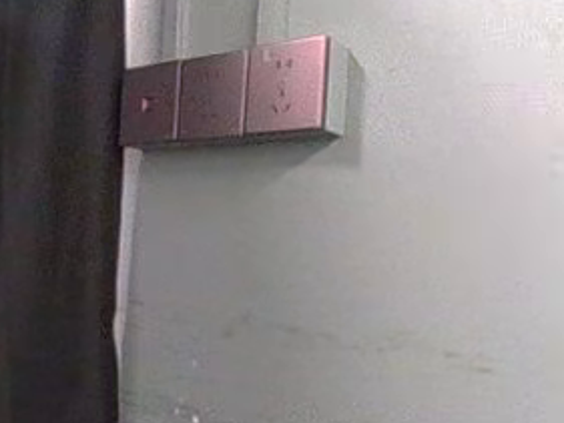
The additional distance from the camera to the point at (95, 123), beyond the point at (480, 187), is 18.0 cm.
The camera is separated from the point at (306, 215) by 77.0 cm.
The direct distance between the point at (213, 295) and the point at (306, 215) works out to 13.6 cm.
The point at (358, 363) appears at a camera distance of 72.7 cm.
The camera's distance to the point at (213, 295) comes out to 82.3 cm.
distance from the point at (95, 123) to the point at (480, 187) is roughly 41.6 cm
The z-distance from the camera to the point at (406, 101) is 72.5 cm.
